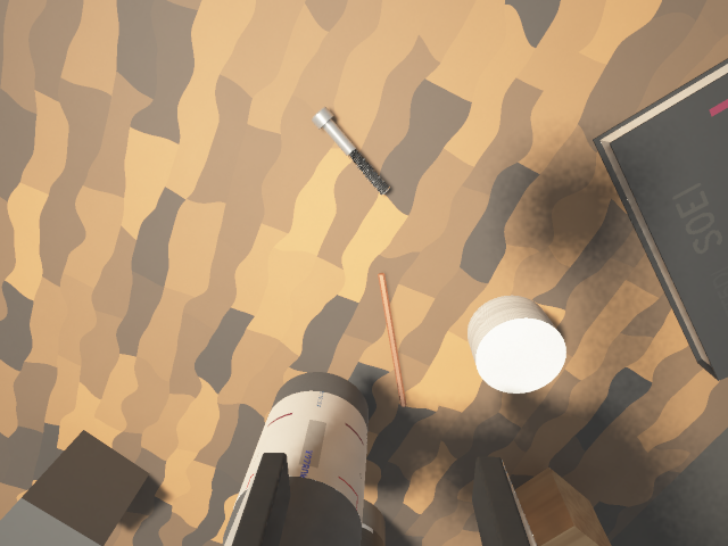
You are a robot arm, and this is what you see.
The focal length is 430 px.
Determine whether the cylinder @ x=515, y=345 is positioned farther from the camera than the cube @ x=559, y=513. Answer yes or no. no
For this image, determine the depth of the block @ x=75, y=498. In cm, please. about 21.1cm
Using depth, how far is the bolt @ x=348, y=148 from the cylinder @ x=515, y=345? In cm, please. about 10.4cm
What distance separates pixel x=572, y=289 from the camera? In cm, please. about 19.0cm
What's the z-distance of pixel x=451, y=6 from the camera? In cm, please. about 15.2cm
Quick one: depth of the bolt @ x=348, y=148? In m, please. about 0.166m
